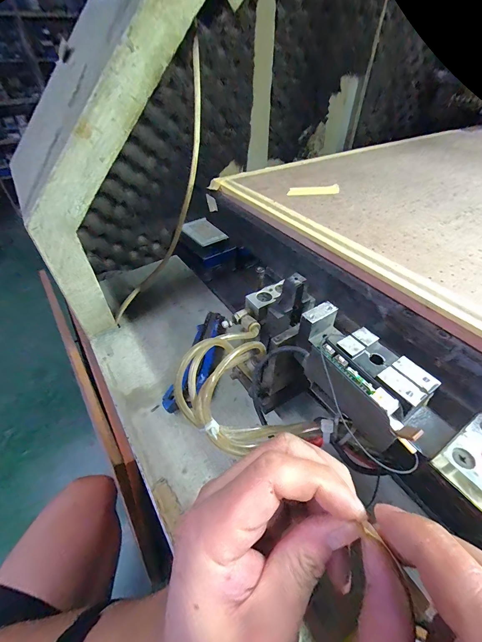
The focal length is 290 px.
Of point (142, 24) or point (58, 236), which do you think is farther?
point (58, 236)

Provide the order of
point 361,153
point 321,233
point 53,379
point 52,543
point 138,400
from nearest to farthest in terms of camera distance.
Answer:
point 321,233
point 138,400
point 361,153
point 52,543
point 53,379

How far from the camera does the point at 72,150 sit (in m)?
0.26

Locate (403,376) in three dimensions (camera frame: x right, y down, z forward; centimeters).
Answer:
(8.6, 2.9, 15.0)

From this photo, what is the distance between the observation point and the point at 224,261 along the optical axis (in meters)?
0.59

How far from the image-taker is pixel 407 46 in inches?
25.89

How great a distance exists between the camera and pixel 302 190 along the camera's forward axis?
0.963 feet

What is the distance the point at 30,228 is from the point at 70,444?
0.96m

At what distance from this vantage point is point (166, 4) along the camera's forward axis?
9.35 inches

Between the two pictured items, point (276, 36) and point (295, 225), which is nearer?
point (295, 225)

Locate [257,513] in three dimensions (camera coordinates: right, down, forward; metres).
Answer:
(0.007, 0.084, 0.125)

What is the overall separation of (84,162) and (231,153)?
0.38 metres

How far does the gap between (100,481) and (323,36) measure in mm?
950

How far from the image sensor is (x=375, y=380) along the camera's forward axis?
151 mm

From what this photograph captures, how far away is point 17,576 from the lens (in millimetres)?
443

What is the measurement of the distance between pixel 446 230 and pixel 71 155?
1.114 feet

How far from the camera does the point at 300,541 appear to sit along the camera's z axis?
0.441 feet

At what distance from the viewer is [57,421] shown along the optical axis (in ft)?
3.39

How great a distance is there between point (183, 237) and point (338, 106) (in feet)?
1.55

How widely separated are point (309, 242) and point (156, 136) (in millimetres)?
394

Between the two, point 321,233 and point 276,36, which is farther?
point 276,36

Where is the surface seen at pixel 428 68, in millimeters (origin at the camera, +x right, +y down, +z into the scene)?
(480, -649, 731)

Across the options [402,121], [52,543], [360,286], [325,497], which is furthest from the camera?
[402,121]
